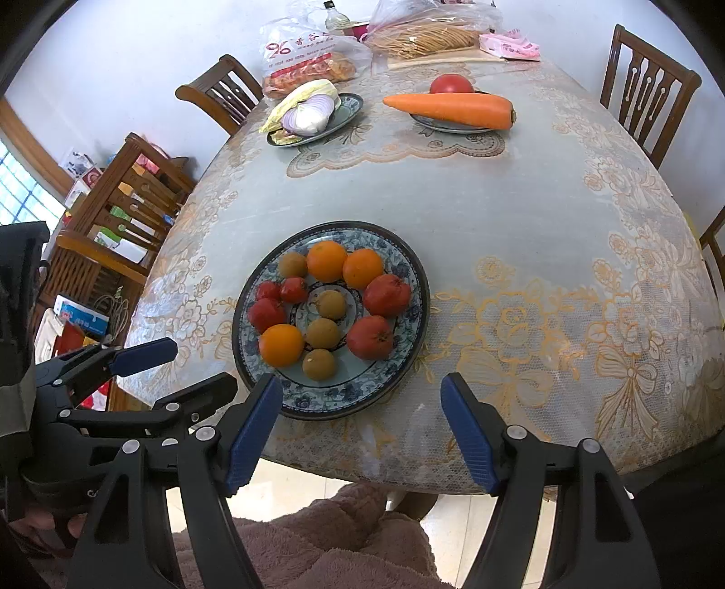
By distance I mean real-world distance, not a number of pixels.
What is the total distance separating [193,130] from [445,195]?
174.9 centimetres

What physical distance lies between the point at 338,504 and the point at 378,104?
785 millimetres

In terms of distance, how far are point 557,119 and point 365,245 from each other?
371 mm

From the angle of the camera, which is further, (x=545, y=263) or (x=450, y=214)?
(x=450, y=214)

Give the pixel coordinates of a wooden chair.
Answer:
(113, 217)

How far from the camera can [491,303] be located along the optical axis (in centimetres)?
20.3

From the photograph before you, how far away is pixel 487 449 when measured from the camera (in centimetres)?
7.0

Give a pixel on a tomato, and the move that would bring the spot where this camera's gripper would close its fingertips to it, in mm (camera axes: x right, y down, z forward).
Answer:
[451, 83], offset (120, -338, 149)

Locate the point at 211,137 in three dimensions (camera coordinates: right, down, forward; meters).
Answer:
(-0.921, -1.013, 1.286)

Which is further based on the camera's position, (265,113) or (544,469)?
(265,113)

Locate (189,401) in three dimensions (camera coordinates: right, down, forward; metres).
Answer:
(-0.087, 0.049, 0.114)

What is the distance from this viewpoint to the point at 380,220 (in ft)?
0.89

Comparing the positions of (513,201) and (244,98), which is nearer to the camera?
(513,201)

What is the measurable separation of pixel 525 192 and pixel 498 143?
0.311 ft

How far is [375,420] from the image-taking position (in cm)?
19.2

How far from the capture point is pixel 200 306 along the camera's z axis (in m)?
0.30

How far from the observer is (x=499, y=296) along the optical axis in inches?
8.01

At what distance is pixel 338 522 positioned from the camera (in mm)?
402

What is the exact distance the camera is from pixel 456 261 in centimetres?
22.8

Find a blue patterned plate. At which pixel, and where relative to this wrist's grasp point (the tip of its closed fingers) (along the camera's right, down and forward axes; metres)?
[408,271], offset (0.035, -0.063, 0.091)
